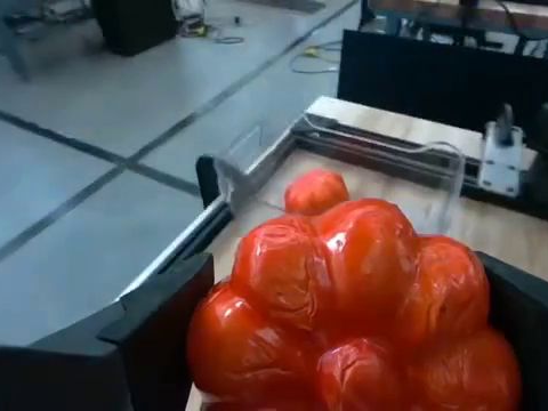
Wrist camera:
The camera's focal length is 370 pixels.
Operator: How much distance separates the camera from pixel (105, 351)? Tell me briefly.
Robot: Estimated at 6 centimetres.
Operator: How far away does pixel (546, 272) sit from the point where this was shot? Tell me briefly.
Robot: Somewhere near 41 centimetres.
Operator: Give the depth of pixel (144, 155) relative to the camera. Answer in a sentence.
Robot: That's 216 centimetres.
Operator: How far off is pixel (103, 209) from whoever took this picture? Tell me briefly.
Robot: Depth: 184 centimetres.
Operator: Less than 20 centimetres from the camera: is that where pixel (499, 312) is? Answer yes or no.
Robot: yes
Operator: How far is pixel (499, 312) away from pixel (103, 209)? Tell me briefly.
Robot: ~196 centimetres
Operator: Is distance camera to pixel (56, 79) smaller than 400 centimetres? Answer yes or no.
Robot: yes
